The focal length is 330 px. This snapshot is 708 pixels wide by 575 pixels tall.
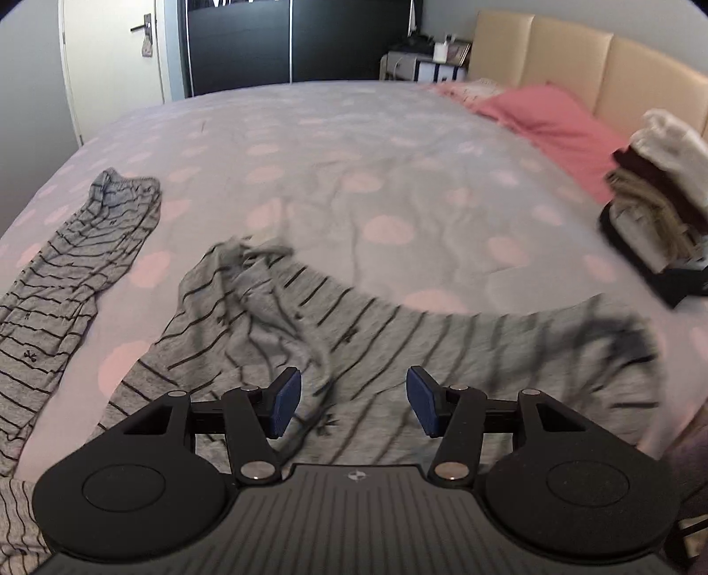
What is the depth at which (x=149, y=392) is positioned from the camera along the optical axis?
0.727 ft

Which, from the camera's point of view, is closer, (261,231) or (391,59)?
(261,231)

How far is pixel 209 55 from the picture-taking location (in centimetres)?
165.8

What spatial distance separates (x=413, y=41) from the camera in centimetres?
173.9

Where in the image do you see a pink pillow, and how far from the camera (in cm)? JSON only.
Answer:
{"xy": [544, 115], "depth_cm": 84.0}

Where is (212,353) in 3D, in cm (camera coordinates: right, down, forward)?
(-12.2, 4.9, 25.9)

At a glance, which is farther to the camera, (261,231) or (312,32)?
(312,32)

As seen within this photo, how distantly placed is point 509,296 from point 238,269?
0.30m

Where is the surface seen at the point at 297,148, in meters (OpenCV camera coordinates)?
(-0.127, -0.312, 0.649)

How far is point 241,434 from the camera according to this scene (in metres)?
0.07

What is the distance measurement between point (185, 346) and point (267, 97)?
3.807ft

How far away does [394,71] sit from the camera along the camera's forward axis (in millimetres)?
1739

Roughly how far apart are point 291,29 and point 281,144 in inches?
71.73

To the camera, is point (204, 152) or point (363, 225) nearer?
point (363, 225)

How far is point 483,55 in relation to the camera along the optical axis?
1.33m

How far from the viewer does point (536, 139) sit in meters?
0.86

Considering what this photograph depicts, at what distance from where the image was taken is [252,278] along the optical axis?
0.29 m

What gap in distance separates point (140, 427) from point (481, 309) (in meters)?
0.34
